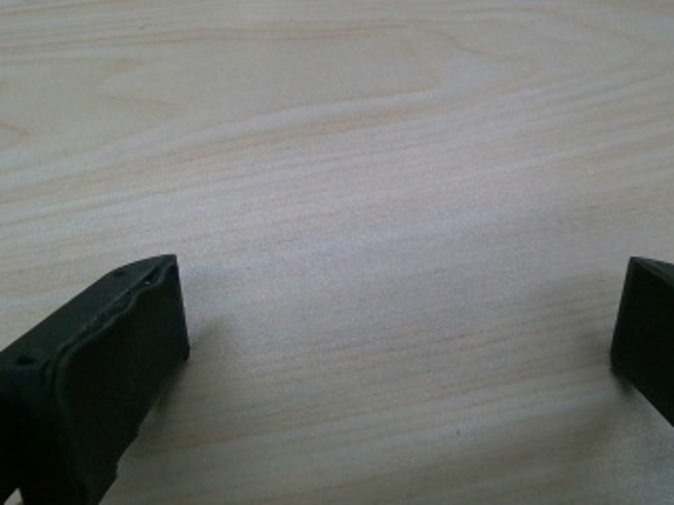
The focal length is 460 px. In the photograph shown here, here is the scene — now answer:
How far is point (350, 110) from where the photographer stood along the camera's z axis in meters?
0.130

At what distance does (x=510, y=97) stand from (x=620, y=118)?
1.22 inches

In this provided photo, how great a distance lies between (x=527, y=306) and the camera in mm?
103

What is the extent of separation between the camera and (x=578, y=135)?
0.403 ft

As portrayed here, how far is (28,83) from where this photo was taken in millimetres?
141

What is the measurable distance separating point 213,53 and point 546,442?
13.9 centimetres

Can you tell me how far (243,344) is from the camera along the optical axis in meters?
0.103

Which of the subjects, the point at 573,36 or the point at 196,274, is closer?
the point at 196,274

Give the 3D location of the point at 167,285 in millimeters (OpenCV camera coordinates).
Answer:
(-30, 6, 83)

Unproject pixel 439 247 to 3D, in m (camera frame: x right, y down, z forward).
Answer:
(0.025, -0.001, 0.110)

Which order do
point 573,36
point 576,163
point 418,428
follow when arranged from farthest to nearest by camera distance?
point 573,36
point 576,163
point 418,428

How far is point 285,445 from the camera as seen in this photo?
9.4cm

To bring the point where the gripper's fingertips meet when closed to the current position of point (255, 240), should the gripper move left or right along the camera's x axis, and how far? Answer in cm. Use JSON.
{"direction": "left", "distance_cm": 3.5}

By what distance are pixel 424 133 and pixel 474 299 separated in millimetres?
49

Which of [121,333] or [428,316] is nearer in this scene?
[121,333]

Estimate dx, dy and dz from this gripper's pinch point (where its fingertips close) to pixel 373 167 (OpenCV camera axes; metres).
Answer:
(-0.006, -0.030, 0.008)

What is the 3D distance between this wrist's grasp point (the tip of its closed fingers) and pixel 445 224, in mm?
19

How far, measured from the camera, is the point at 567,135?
0.123 meters

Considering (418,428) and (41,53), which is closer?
(418,428)

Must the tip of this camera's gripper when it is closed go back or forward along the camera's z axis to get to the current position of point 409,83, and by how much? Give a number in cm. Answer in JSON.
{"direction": "forward", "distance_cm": 2.1}

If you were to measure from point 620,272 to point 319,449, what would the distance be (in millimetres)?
81

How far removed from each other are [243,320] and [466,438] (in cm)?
5.5

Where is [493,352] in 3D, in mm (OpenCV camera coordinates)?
(35, 22, 99)

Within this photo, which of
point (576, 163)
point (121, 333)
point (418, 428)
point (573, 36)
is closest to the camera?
point (121, 333)

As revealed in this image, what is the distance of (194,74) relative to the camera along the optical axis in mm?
139

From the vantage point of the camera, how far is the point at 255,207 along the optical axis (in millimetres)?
118
